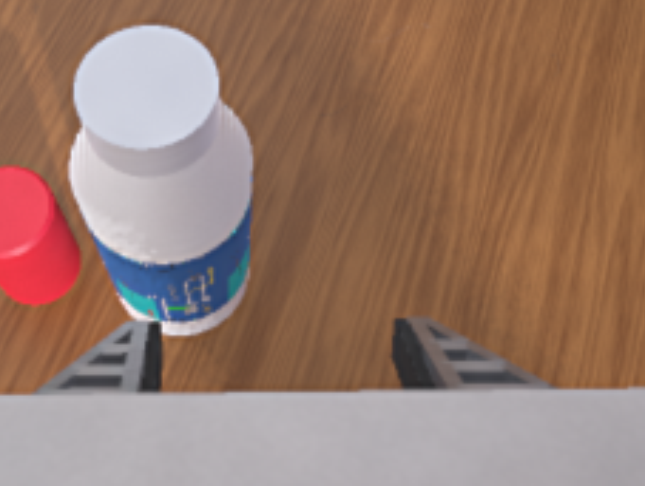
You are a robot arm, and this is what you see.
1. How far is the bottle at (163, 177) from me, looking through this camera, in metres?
0.164 metres
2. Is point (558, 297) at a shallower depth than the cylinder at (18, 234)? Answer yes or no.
no
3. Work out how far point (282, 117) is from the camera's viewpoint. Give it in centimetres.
28.4 centimetres
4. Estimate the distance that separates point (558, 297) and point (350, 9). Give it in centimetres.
12.8 centimetres
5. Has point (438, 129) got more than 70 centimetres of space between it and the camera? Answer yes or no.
no
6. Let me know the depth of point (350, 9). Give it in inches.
12.0 inches
